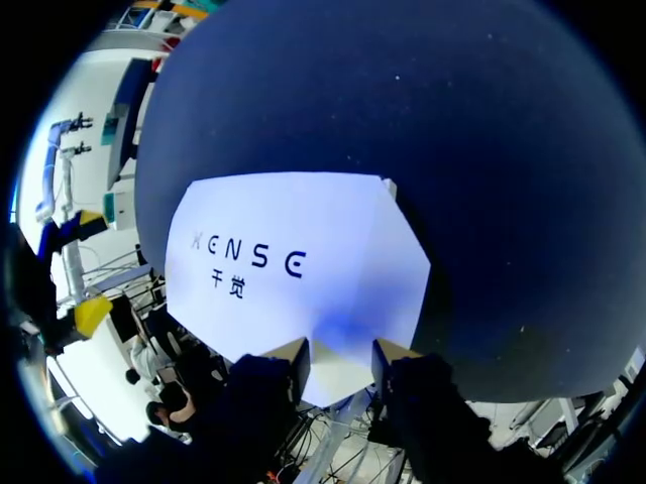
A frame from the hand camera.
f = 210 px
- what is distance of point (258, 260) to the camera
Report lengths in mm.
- Roughly 146 mm.
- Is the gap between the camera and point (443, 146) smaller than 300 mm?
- Yes
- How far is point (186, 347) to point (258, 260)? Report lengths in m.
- About 2.516 m, straight-line.
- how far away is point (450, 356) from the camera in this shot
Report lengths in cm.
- I'd estimate 15.4 cm.
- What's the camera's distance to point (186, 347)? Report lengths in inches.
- It's roughly 69.8 in from the lens.
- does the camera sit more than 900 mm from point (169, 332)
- Yes
